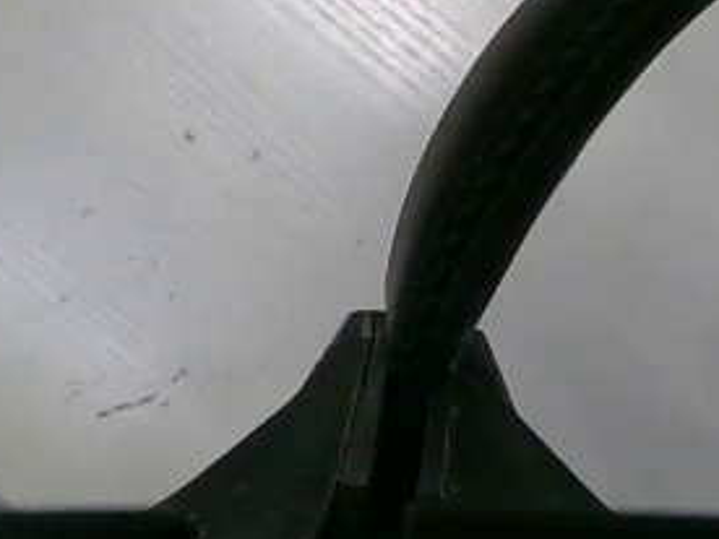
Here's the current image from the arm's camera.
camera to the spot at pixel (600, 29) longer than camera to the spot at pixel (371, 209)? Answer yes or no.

No

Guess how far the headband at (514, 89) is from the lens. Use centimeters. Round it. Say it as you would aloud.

Ten centimetres

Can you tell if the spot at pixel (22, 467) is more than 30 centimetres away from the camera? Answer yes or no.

Yes

